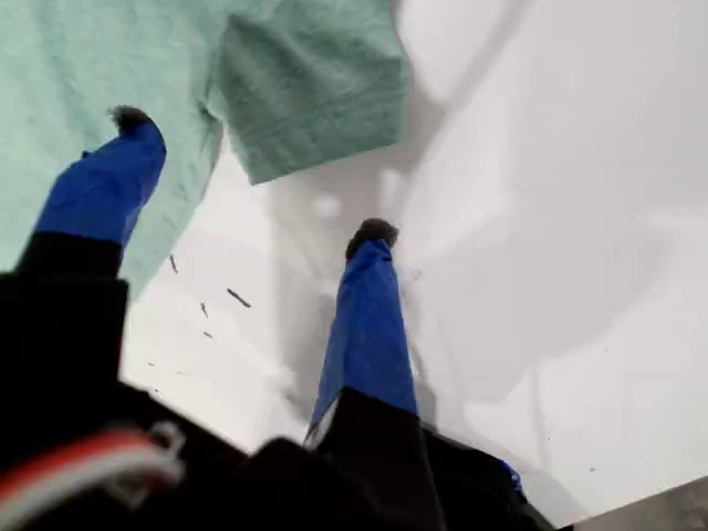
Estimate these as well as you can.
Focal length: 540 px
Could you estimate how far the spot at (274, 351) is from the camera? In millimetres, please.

298

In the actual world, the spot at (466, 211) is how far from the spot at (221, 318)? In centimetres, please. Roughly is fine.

15

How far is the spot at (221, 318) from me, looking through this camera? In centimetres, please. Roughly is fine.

29

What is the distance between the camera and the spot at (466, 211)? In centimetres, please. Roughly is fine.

22

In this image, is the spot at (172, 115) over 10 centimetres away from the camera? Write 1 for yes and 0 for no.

1

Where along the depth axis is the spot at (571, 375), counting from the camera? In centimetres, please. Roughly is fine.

26

